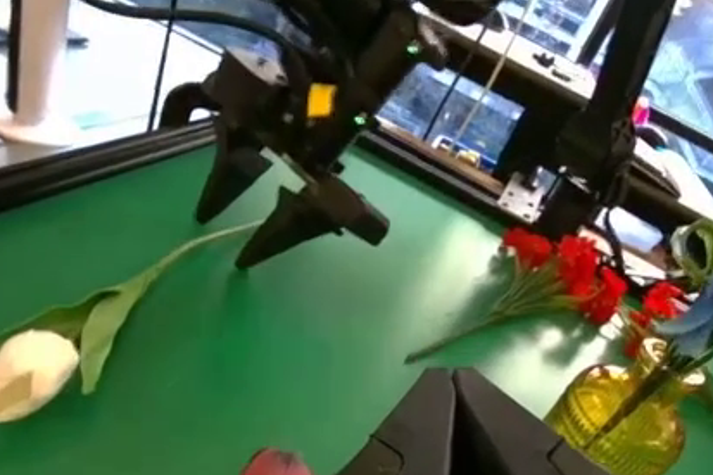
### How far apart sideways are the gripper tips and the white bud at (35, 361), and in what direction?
16.6 centimeters left

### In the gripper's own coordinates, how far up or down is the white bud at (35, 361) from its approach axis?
5.3 centimeters down

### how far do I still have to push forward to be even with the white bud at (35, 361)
Around 11.9 centimeters

